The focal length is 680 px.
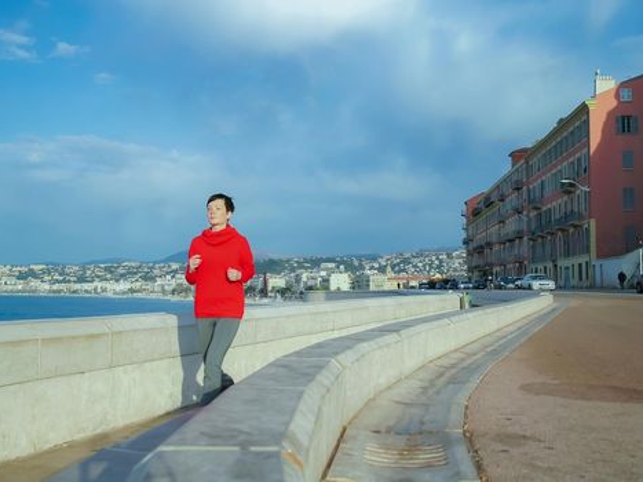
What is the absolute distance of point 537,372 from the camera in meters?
8.66

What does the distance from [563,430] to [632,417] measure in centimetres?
89

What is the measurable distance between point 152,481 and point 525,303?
20.2 meters

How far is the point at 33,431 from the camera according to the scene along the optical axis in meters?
4.77

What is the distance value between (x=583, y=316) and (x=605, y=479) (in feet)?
57.7

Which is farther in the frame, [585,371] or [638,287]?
[638,287]

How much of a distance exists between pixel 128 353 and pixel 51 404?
3.12ft

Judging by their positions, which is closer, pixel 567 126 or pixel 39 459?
pixel 39 459

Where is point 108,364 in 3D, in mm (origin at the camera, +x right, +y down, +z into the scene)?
(-1741, 1005, 5559)

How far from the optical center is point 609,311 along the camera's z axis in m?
22.2

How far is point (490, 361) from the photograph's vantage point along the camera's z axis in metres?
9.67

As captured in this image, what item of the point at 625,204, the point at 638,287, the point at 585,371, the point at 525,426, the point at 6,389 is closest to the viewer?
the point at 6,389

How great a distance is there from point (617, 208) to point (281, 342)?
60268mm

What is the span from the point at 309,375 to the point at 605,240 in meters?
63.7

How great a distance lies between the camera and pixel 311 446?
339 centimetres

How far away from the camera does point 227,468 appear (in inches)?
101

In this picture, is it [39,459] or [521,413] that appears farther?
[521,413]

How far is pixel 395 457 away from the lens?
4.56m

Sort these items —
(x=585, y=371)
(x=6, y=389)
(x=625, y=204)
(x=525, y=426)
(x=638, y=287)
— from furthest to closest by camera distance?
(x=625, y=204) → (x=638, y=287) → (x=585, y=371) → (x=525, y=426) → (x=6, y=389)

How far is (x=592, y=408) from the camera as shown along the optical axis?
20.5ft

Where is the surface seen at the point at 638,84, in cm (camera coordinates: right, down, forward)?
(2855, -1409, 6213)

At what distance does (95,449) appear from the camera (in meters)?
4.96

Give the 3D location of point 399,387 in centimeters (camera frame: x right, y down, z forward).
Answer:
(82, 153, 714)
